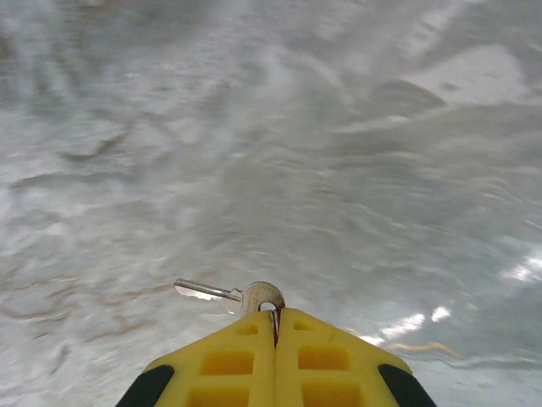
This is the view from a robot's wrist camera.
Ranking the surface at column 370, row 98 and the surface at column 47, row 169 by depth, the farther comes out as the surface at column 47, row 169.
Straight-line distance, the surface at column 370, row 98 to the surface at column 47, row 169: 16.0 centimeters.
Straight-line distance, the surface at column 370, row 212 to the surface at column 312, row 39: 6.9 centimeters.
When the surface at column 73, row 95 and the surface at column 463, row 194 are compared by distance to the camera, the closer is the surface at column 463, row 194.
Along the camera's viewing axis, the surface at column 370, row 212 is 12.6 centimeters out.
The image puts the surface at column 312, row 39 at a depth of 12.5 centimeters.
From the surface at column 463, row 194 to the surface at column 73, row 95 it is 17.6 centimeters.
